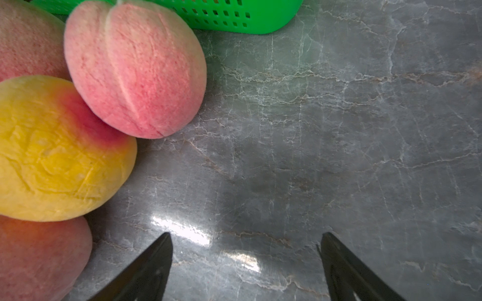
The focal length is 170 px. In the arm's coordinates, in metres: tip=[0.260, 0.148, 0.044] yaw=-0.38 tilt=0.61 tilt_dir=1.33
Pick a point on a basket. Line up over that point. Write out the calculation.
Basket: at (258, 17)
Going straight down, the gripper lands at: (249, 223)
Offset right in the image ≈ 0.008 m
Offset up in the image ≈ 0.134 m
Image right, in the arm's axes = (cos(yaw), sin(yaw)) = (cos(-0.38), sin(-0.38)) = (0.929, -0.371)
Image up, in the arm's axes = (-sin(yaw), cos(yaw)) = (0.371, 0.929)
Move = offset right * image right + offset up * image up = 0.008 * (0.929, -0.371) + 0.134 * (0.371, 0.929) = (0.057, 0.122) m
Target = tip + move = (0.260, 0.148) + (0.057, 0.122) = (0.317, 0.270) m
Distance to move = sqrt(0.057^2 + 0.122^2) = 0.135 m
Lined up before moving (within 0.02 m)? 0.135 >= 0.02, so no
